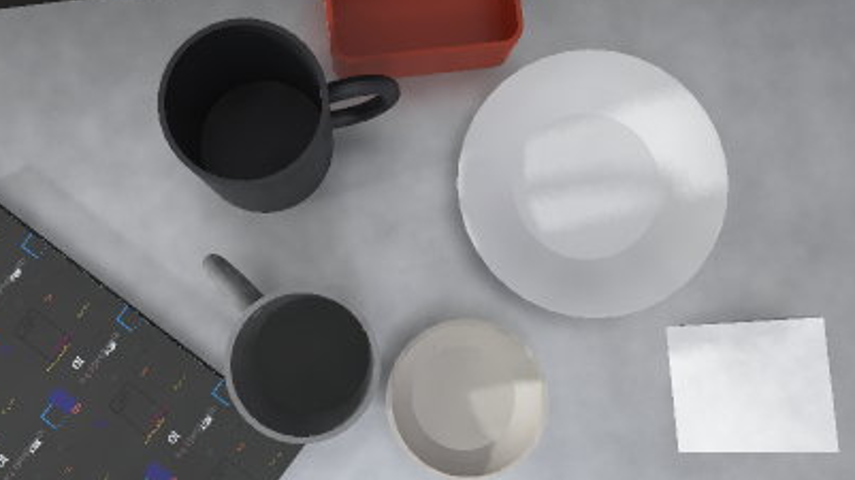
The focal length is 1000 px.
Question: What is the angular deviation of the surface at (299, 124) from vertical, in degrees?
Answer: Approx. 90 degrees.

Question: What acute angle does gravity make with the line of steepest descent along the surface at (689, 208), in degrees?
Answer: Approx. 65 degrees.

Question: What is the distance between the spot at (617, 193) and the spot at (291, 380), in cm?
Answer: Approx. 21 centimetres.

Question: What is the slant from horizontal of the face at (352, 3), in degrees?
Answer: Approx. 0 degrees.

